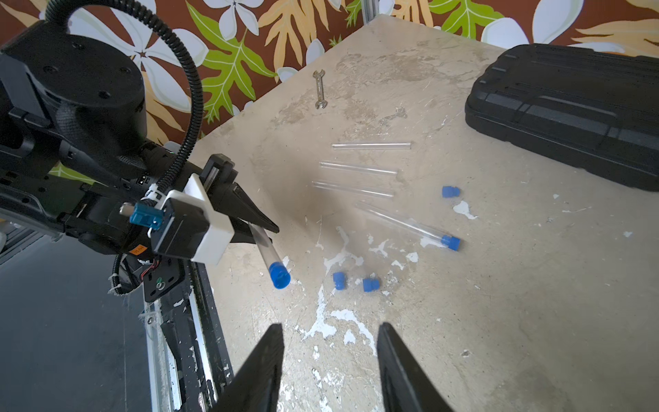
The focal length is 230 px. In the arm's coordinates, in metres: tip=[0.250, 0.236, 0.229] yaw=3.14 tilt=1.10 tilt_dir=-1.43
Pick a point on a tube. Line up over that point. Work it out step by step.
Tube: pixel (323, 185)
Going straight down, the gripper lands at: (378, 365)
Gap right in the image ≈ -0.069 m
Gap up in the image ≈ 0.259 m
Image right, in the arm's axes = (cos(yaw), sin(yaw)) = (cos(3.14), sin(3.14)) = (-1.000, 0.002)
Image up, in the arm's axes = (-sin(yaw), cos(yaw)) = (-0.002, -1.000)
Move = gap right * image right + gap up * image up = -0.069 * (-1.000, 0.002) + 0.259 * (-0.002, -1.000) = (0.068, -0.259) m
Goal = tip + move = (0.250, 0.236) + (0.068, -0.259) = (0.318, -0.023) m
Distance to move = sqrt(0.068^2 + (-0.259)^2) = 0.268 m
Lined up before moving (within 0.02 m)? 0.268 >= 0.02, so no
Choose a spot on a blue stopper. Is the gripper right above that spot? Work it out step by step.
Blue stopper: pixel (280, 275)
Going straight down, the gripper lands at: (378, 365)
Gap right in the image ≈ -0.069 m
Gap up in the image ≈ 0.058 m
Image right, in the arm's axes = (cos(yaw), sin(yaw)) = (cos(3.14), sin(3.14)) = (-1.000, 0.002)
Image up, in the arm's axes = (-sin(yaw), cos(yaw)) = (-0.002, -1.000)
Move = gap right * image right + gap up * image up = -0.069 * (-1.000, 0.002) + 0.058 * (-0.002, -1.000) = (0.069, -0.058) m
Goal = tip + move = (0.250, 0.236) + (0.069, -0.058) = (0.319, 0.178) m
Distance to move = sqrt(0.069^2 + (-0.058)^2) = 0.090 m
Lined up (within 0.02 m)? 0.090 >= 0.02, so no
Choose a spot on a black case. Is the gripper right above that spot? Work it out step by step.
Black case: pixel (568, 102)
Going straight down, the gripper lands at: (378, 365)
Gap right in the image ≈ 0.272 m
Gap up in the image ≈ 0.253 m
Image right, in the arm's axes = (cos(yaw), sin(yaw)) = (cos(3.14), sin(3.14)) = (-1.000, 0.002)
Image up, in the arm's axes = (-sin(yaw), cos(yaw)) = (-0.002, -1.000)
Move = gap right * image right + gap up * image up = 0.272 * (-1.000, 0.002) + 0.253 * (-0.002, -1.000) = (-0.273, -0.252) m
Goal = tip + move = (0.250, 0.236) + (-0.273, -0.252) = (-0.023, -0.016) m
Distance to move = sqrt((-0.273)^2 + (-0.252)^2) = 0.372 m
Lined up (within 0.02 m)? 0.372 >= 0.02, so no
